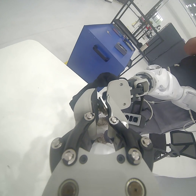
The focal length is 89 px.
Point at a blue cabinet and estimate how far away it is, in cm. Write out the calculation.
Position in the image: (101, 46)
Endpoints: (76, 41), (126, 66)
Size in the image = √((126 - 76)² + (66 - 41)²) = 56 px
True size ≈ 41.6 cm
Depth = focal length · true size / size in the image = 89 · 41.6 / 56 = 66.1 cm
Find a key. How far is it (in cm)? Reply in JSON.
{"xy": [103, 107], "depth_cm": 11.8}
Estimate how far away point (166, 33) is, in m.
3.290
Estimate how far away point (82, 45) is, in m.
0.651
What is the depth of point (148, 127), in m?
0.619
